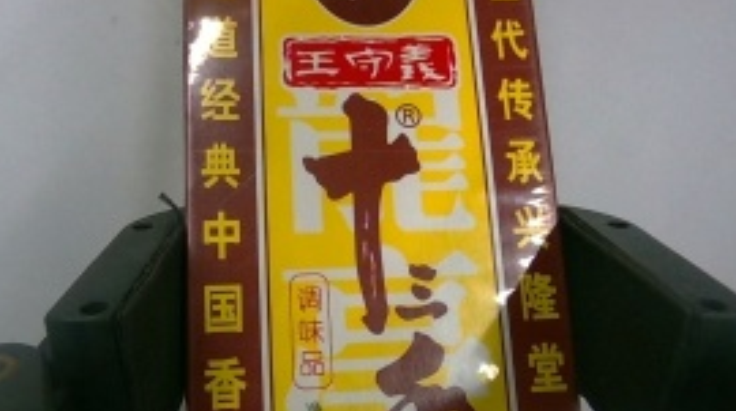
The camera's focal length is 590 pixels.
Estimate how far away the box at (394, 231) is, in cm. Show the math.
Real size: about 5.1 cm
Opposite edges: (188, 238), (556, 227)
Apparent size = sqrt((556 - 188)^2 + (238 - 227)^2) = 368 px
Distance = focal length * real size / apparent size = 590 * 5.1 / 368 = 8.2 cm
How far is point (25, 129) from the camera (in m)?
0.110
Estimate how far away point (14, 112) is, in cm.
11.0
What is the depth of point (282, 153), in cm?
8.2
